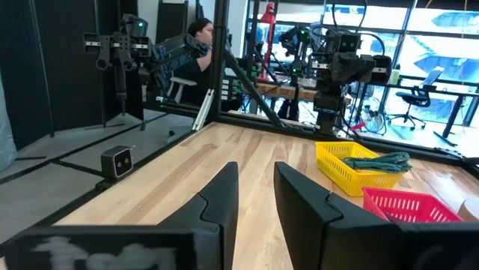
Q: Where's the yellow basket at (352, 179) relative to you, gripper frame, all three ways?
A. left: 8 inches, up: 7 inches, forward: 11 inches
B. right: 8 inches, down: 7 inches, forward: 11 inches
C. left: 8 inches, down: 7 inches, forward: 11 inches
D. right: 8 inches, up: 7 inches, forward: 11 inches
A: B
Q: distance camera the red basket at (409, 206)
A. 15 inches
B. 3 inches
C. 7 inches
A: A
Q: How far does the red basket at (409, 206) sit to either side of the jaws?
A. left: 10 inches
B. right: 10 inches
A: B
